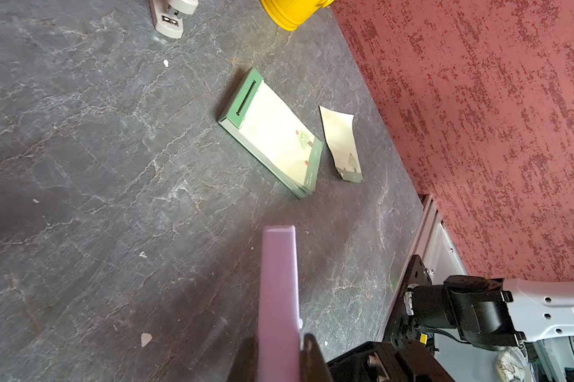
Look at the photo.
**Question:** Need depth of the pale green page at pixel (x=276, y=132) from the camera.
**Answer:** It's about 36.9 cm away.

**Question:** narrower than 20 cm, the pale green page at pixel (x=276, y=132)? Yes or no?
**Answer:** yes

